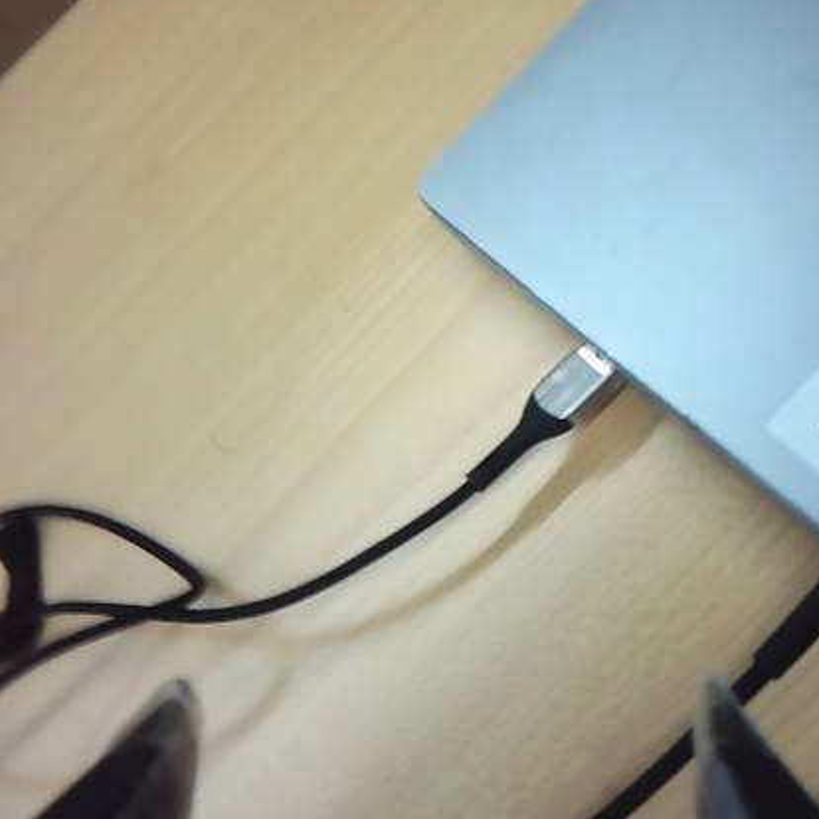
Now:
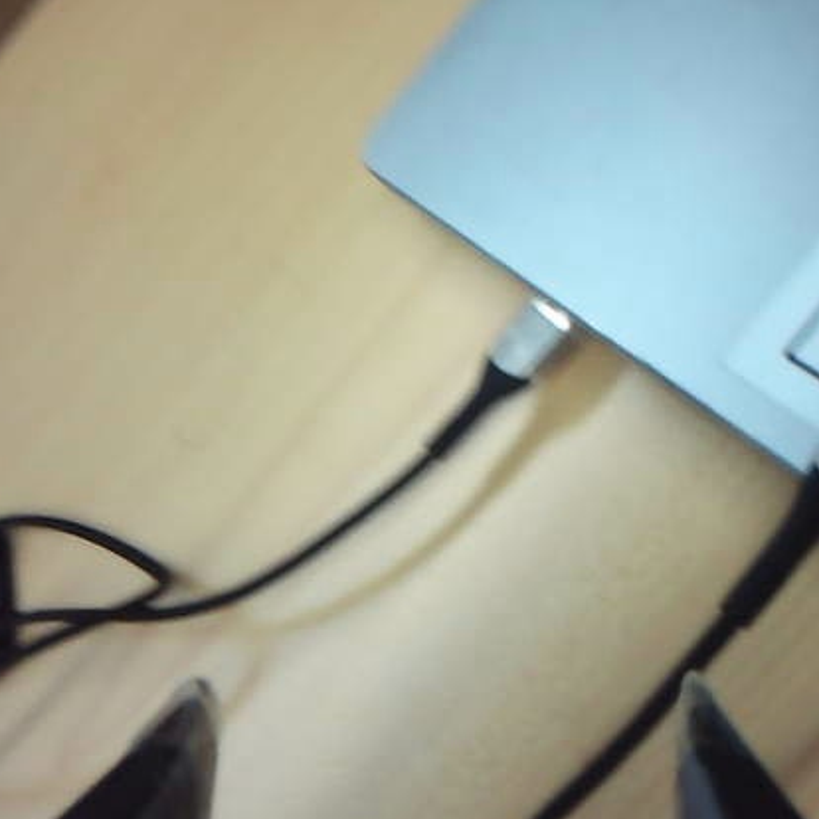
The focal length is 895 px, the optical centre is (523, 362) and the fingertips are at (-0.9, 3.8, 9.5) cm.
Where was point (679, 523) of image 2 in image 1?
[708, 572]
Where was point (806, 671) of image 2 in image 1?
out of view
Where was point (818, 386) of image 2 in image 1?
out of view
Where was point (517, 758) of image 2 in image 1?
[541, 785]
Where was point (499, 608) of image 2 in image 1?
[529, 638]
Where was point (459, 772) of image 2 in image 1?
[483, 794]
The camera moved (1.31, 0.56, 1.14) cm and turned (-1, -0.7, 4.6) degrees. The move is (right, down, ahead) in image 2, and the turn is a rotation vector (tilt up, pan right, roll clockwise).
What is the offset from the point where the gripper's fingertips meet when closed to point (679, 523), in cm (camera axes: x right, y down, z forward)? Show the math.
Match in image 1: (708, 572)
Lens distortion: small
Corrected for the turn = (708, 572) rotated by (1, 0.7, -4.6) degrees = (734, 540)
Disparity in x = 734 - 679 = 55 px
Pixels from centre = 734 - 523 = 211 px
Depth = (focal length × move right - pixels from centre × move ahead) / disparity = (895 × 1.31 - 211 × 1.14) / 55 = (1172.45 - 240.54) / 55 = 931.91 / 55 = 16.9 cm
Right of the camera = (x - centre x) × depth / focal length = (679 - 523) × 16.9 / 895 = 2.9 cm
Down from the camera = (y - centre y) × depth / focal length = (523 - 362) × 16.9 / 895 = 3.0 cm
Offset = (right, down, depth) - fingertips = (2.9, 3.0, 16.9) - (-0.9, 3.8, 9.5) = (3.8, -0.8, 7.4) cm
Between the fingers? no
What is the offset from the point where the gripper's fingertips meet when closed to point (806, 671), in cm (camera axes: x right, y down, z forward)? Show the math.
Match in image 1: out of view, so can't triangulate
Depth by eye ≈ 14.7 cm
Right of the camera = (x - centre x) × depth / focal length = (806 - 523) × 14.7 / 895 = 4.6 cm
Down from the camera = (y - centre y) × depth / focal length = (671 - 362) × 14.7 / 895 = 5.1 cm
Offset = (right, down, depth) - fingertips = (4.6, 5.1, 14.7) - (-0.9, 3.8, 9.5) = (5.5, 1.3, 5.2) cm
Between the fingers? no
